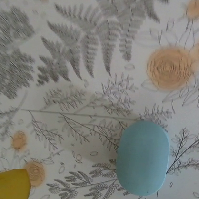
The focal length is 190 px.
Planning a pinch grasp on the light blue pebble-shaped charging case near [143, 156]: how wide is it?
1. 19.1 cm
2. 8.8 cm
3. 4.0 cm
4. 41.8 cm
3

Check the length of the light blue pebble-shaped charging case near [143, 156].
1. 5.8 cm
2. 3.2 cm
1

